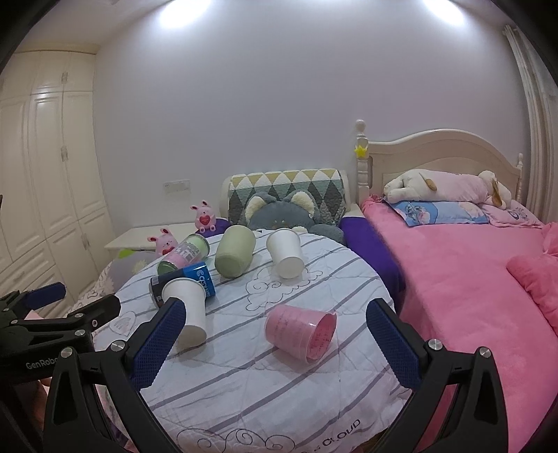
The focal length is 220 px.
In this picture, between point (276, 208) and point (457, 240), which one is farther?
point (276, 208)

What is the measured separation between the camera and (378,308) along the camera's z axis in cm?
9.6

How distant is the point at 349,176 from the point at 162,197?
1.376 metres

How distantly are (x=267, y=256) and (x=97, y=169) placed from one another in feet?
6.824

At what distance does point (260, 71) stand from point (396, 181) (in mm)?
1061

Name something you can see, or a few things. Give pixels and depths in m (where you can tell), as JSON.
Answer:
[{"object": "pink bed", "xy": [471, 279]}, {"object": "pink cup", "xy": [300, 331], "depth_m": 0.217}]

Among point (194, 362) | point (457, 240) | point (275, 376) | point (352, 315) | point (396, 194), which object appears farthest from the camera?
point (396, 194)

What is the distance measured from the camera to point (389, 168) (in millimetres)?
1148

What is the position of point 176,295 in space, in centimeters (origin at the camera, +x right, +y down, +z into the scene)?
(-14.3, 8.2, 28.0)

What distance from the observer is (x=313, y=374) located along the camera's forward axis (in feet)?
0.687

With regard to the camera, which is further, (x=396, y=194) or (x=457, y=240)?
(x=396, y=194)

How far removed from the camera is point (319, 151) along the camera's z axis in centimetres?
120.9

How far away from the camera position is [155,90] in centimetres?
113.0

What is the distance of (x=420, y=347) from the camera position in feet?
0.203

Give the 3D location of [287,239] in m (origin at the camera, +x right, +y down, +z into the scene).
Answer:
(0.023, 0.002, 0.420)

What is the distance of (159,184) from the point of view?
1463mm

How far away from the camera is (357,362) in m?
0.213

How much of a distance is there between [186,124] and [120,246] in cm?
101.1
